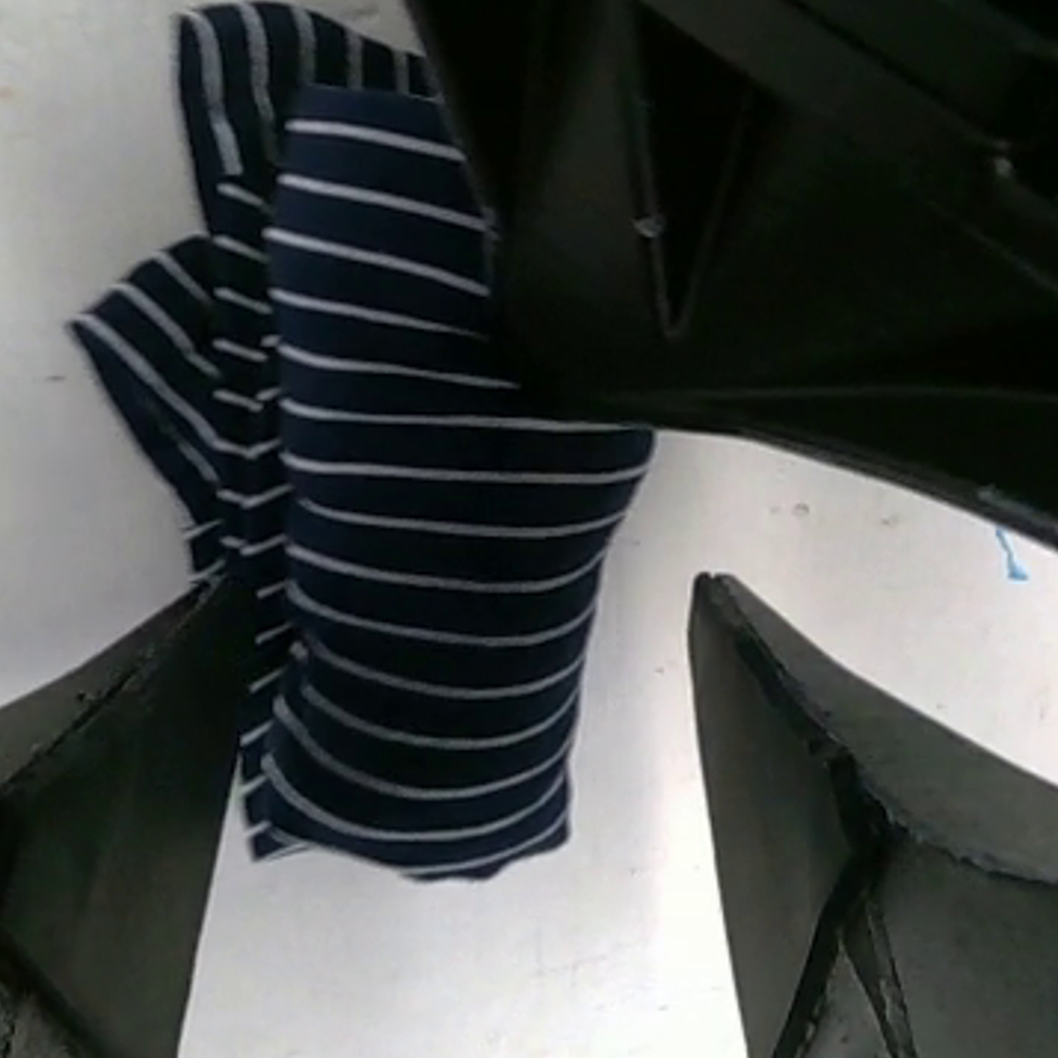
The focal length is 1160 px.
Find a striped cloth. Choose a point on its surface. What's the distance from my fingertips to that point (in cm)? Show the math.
Where the fingertips would meet: pixel (476, 595), depth ≈ 14.8 cm
Striped cloth: pixel (300, 363), depth ≈ 14.0 cm
Forward = object depth − fingertip depth = 14.0 − 14.8 = -0.8 cm
Right of the fingertips ≈ -2.1 cm
Down from the fingertips ≈ -2.9 cm
Straight-line distance = √(forward² + right² + down²) = √((-0.8)² + (-2.1)² + (-2.9)²) = 3.7 cm
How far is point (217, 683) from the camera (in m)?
0.129
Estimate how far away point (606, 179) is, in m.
0.101
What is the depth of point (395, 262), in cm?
13.8
